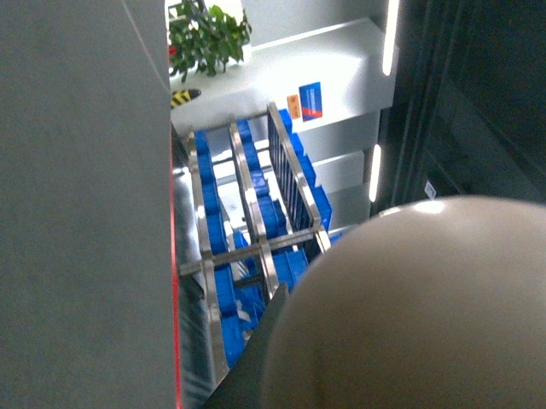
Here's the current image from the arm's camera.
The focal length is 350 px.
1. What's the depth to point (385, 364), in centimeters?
about 6.5 cm
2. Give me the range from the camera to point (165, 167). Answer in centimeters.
about 90.1 cm
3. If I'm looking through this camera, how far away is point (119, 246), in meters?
about 0.525 m
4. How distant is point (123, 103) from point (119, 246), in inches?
about 13.4 in
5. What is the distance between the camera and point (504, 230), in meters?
about 0.073 m
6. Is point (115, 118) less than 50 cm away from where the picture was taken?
no
